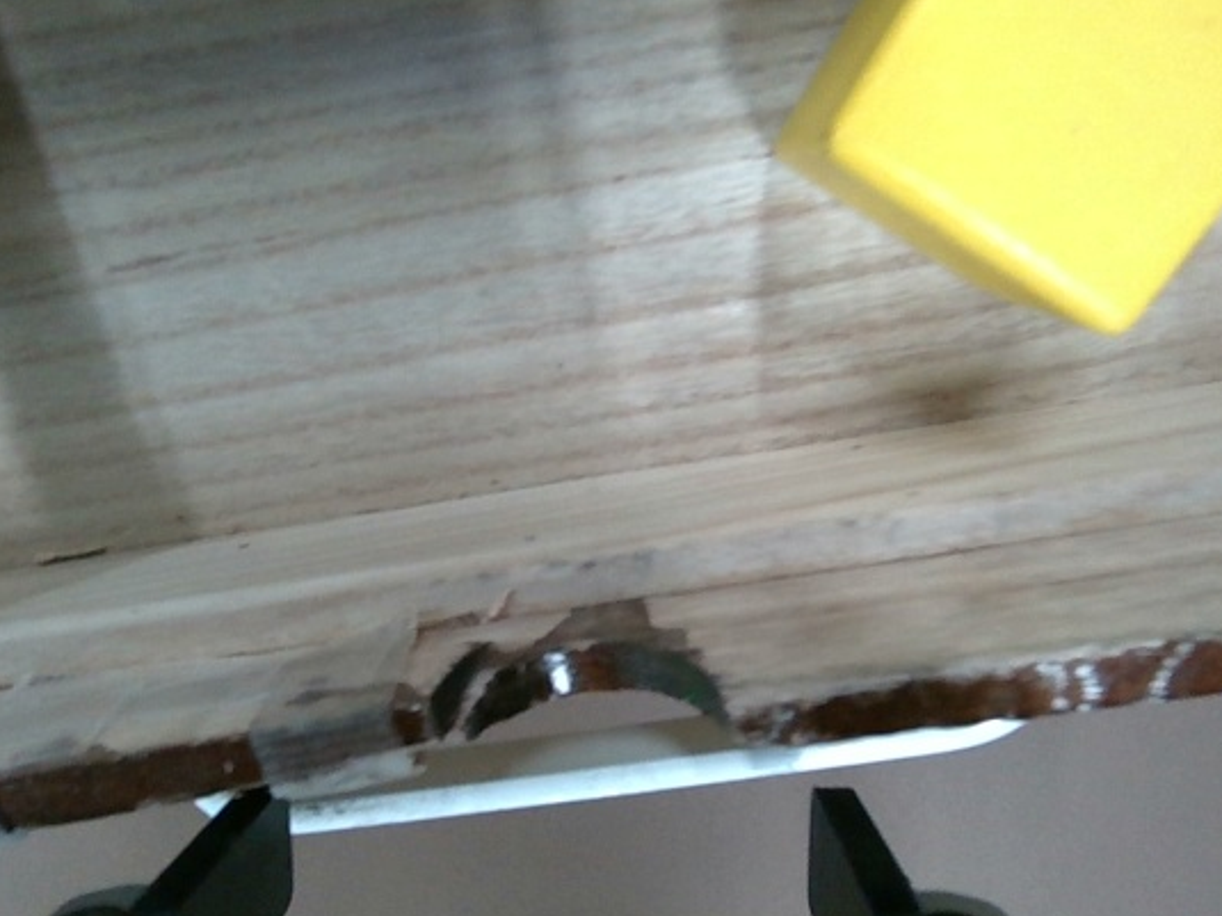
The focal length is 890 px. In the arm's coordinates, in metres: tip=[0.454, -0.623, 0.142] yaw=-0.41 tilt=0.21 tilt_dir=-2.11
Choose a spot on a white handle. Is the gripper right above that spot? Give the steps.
White handle: at (620, 764)
Going straight down, the gripper lands at: (563, 736)
Error right in the image ≈ 0.013 m
Error up in the image ≈ 0.009 m (measured in the arm's xy plane; from this camera angle, the point appears below the landing spot)
Image right, in the arm's axes = (cos(yaw), sin(yaw)) = (cos(-0.41), sin(-0.41)) = (0.917, -0.399)
Image up, in the arm's axes = (-sin(yaw), cos(yaw)) = (0.399, 0.917)
Move = error right × image right + error up × image up = 0.013 × (0.917, -0.399) + 0.009 × (0.399, 0.917) = (0.016, 0.003) m
Goal = tip + move = (0.454, -0.623) + (0.016, 0.003) = (0.470, -0.620) m
Distance to move = √(0.016² + 0.003²) = 0.016 m
Lined up (within 0.02 m)? 0.016 < 0.02, so yes
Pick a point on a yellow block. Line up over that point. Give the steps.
Yellow block: at (1054, 126)
Going straight down, the gripper lands at: (563, 736)
Error right in the image ≈ 0.069 m
Error up in the image ≈ 0.119 m
Image right, in the arm's axes = (cos(yaw), sin(yaw)) = (cos(-0.41), sin(-0.41)) = (0.917, -0.399)
Image up, in the arm's axes = (-sin(yaw), cos(yaw)) = (0.399, 0.917)
Move = error right × image right + error up × image up = 0.069 × (0.917, -0.399) + 0.119 × (0.399, 0.917) = (0.111, 0.082) m
Goal = tip + move = (0.454, -0.623) + (0.111, 0.082) = (0.565, -0.541) m
Distance to move = √(0.111² + 0.082²) = 0.138 m
Lined up before moving (within 0.02 m)? 0.138 ≥ 0.02, so no
